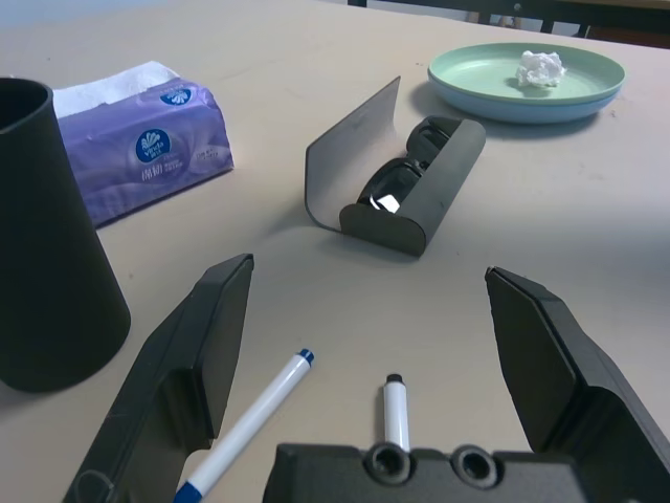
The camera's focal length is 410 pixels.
Prompt: Hey, how wide's the tissue wad? Use cm. No need to be exact. Leave out the unit.
Response: 5

Prompt: Tell me: the green plate or the black sunglasses, which is nearer the camera?
Response: black sunglasses

Prompt: How far off is the tissue wad from whoever took this picture? Use cm. No need to be exact. Leave out the unit.
Response: 43

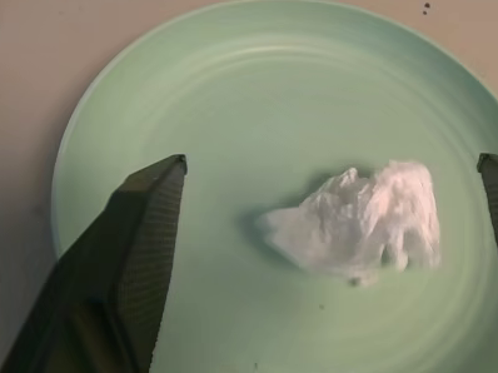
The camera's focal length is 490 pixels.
Prompt: Hey, how wide's the crumpled white tissue wad? Use cm. No need to be exact. Leave out the unit.
Response: 5

Prompt: How far off is the crumpled white tissue wad from whoever took this picture? Use cm. No need to be exact. Leave out the unit.
Response: 19

